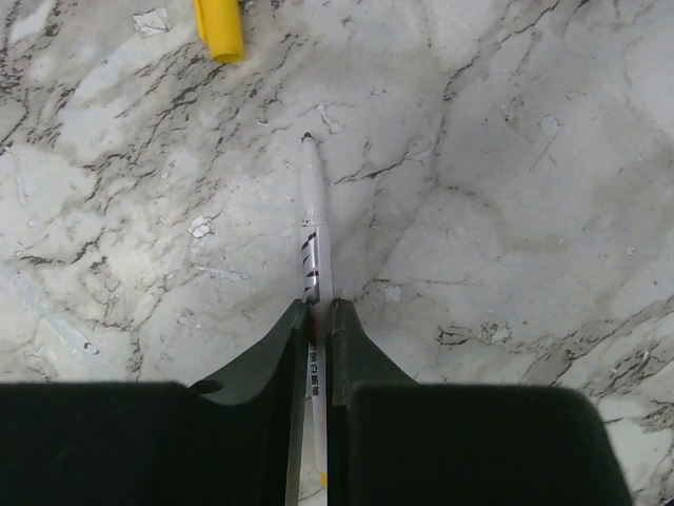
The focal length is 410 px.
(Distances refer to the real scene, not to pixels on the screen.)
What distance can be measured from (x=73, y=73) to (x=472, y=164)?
0.455ft

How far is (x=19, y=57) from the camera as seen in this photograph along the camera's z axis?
0.133 meters

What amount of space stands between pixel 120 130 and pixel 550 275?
0.163 m

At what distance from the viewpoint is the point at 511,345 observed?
6.32 inches

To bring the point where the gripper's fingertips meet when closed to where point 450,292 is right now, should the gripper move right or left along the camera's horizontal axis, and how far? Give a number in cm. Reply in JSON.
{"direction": "right", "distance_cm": 4.8}

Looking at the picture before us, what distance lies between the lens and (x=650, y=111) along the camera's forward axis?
149 mm

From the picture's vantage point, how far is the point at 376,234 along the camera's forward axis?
0.492 ft

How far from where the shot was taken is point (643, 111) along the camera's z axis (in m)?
0.149

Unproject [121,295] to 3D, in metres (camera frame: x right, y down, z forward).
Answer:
(-0.079, 0.013, 0.147)

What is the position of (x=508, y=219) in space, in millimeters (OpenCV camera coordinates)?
(62, -14, 152)

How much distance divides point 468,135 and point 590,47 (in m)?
0.053

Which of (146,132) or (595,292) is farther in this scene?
(595,292)

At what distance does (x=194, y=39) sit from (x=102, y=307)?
0.098 metres

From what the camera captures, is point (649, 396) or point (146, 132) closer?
point (146, 132)

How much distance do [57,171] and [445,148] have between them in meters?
0.134

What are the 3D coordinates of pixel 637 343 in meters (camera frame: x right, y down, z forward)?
(0.119, 0.034, 0.164)

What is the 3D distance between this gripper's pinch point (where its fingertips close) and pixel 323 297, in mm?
6

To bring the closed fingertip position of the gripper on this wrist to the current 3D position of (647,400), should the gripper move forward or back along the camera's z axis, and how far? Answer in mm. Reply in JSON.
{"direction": "forward", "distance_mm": 19}

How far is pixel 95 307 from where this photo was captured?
0.147 m

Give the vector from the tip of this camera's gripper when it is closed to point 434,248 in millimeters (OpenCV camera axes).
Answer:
(42, -22, 3)

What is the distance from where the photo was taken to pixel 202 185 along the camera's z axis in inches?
5.63

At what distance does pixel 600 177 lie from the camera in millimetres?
152

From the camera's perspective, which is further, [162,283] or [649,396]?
[649,396]

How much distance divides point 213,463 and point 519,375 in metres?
0.154

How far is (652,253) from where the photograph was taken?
0.519ft
